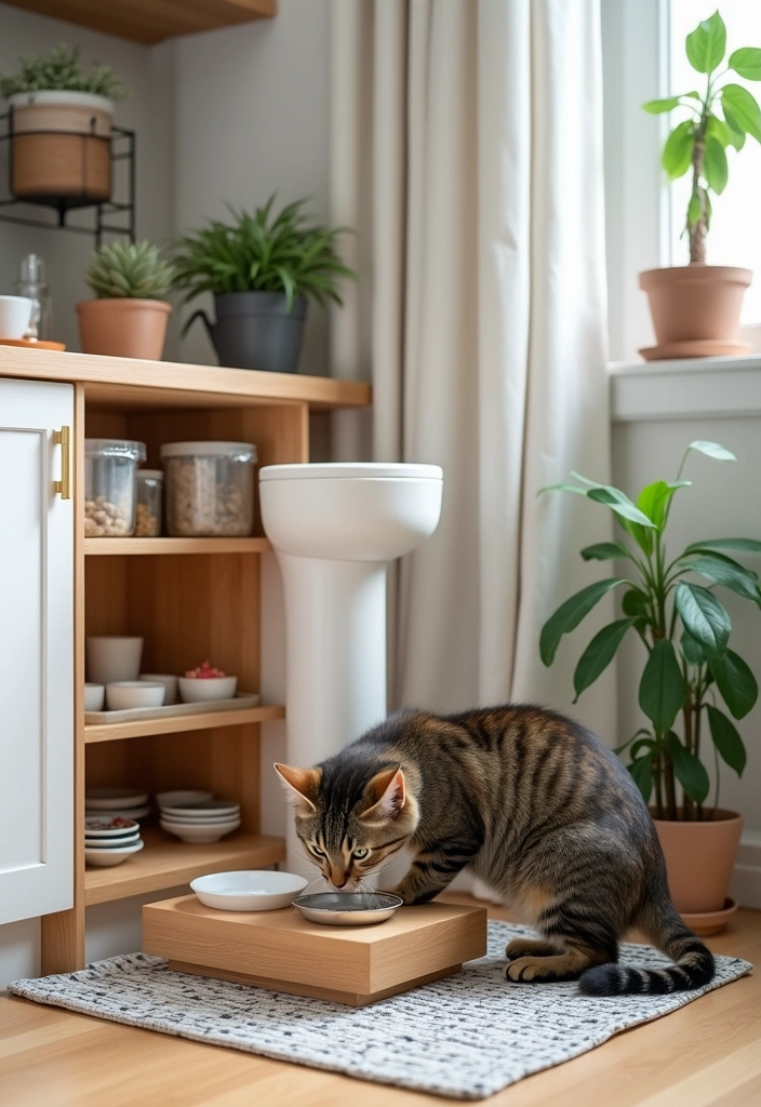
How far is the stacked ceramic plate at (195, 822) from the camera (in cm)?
296.5
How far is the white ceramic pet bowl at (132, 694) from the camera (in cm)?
280.9
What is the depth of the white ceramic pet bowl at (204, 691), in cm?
295.9
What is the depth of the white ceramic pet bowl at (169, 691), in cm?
304.3
